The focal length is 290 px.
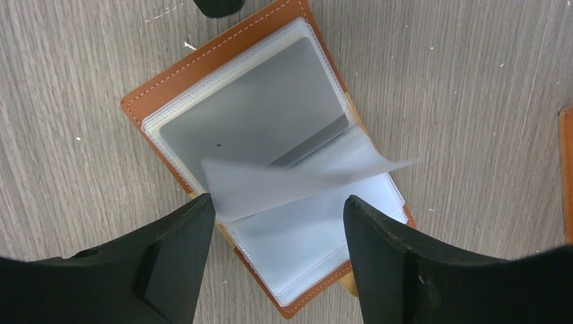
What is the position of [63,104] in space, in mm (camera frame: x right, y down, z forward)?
(-105, -29, 138)

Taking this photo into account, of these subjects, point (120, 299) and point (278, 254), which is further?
point (278, 254)

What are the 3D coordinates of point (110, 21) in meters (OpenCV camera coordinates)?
(-0.079, -0.066, 0.132)

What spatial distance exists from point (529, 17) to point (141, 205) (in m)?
0.255

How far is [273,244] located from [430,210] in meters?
0.114

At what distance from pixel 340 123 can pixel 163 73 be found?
93 mm

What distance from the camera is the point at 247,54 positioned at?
13.9 centimetres

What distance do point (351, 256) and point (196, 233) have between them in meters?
0.069

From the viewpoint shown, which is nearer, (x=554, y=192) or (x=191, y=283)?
(x=191, y=283)

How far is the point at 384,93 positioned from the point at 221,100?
0.095 metres

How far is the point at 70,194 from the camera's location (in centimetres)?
15.0

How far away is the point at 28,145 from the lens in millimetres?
139

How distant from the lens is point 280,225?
0.547ft

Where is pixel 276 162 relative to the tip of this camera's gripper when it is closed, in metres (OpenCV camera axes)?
(0.000, -0.020, 0.006)

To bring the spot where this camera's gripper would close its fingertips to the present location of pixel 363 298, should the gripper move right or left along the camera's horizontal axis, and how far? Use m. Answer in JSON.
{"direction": "right", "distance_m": 0.034}

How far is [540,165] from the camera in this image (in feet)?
0.701

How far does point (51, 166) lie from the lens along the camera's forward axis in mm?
144

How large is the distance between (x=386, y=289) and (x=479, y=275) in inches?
1.83

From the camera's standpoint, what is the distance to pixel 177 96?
0.139 m

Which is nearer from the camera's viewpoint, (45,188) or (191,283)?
(191,283)

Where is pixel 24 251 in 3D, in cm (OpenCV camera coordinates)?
(-13.7, 4.5, 15.3)

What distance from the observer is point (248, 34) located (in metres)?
0.139

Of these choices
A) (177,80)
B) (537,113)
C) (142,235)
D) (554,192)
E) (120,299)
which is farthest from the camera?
(554,192)

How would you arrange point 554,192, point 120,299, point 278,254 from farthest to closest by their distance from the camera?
point 554,192 → point 278,254 → point 120,299

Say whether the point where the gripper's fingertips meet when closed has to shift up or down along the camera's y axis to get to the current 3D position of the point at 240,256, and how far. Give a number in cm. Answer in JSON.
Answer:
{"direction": "down", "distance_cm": 3.5}

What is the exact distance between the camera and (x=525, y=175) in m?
0.213

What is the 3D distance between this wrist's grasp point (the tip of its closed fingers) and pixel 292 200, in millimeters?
18
